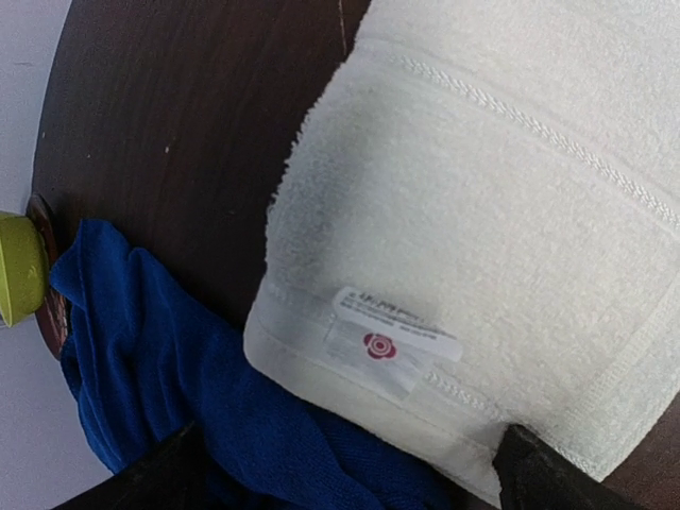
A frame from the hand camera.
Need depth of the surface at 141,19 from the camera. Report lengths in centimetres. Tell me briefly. 15.3 cm from the camera.
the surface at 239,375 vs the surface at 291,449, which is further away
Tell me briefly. The surface at 239,375, it's more distant.
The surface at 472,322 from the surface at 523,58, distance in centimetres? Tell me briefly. The distance is about 7.0 cm.
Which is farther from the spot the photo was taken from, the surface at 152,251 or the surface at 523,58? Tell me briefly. It's the surface at 152,251.
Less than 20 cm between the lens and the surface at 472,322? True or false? True
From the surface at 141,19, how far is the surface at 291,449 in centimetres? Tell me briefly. It's about 23.6 cm.
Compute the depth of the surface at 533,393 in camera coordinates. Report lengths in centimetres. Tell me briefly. Close to 8.7 cm.
